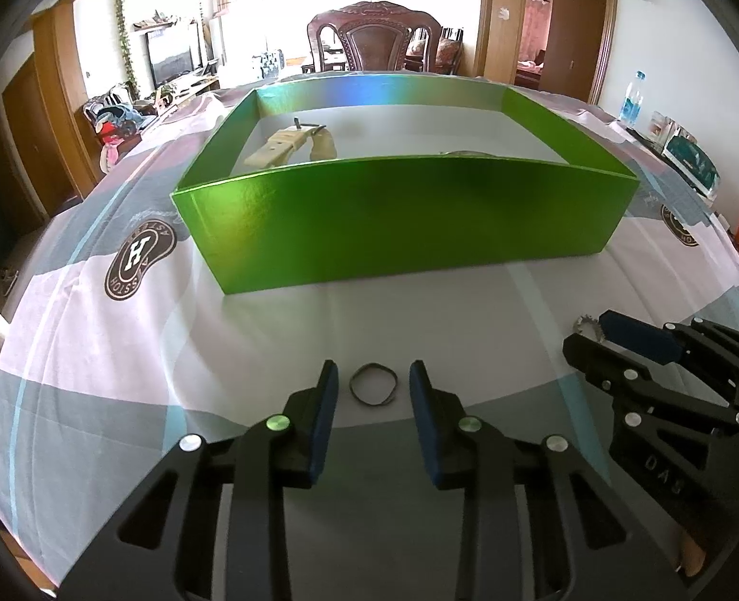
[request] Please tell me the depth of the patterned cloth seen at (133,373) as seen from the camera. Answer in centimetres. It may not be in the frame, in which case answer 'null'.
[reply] 12.5
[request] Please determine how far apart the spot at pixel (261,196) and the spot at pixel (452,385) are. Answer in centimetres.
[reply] 11.8
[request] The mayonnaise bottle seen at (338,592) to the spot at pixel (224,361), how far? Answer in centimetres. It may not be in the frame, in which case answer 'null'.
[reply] null
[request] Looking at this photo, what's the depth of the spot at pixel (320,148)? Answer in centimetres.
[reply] 19.7
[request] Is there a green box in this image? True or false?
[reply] True
